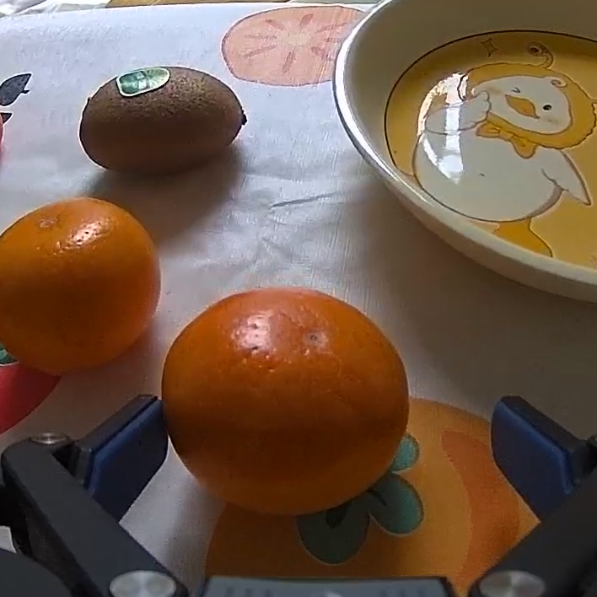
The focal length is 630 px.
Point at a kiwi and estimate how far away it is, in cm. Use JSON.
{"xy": [160, 117], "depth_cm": 22.9}
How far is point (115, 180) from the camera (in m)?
0.251
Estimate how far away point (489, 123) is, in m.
0.253
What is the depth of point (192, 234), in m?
0.230
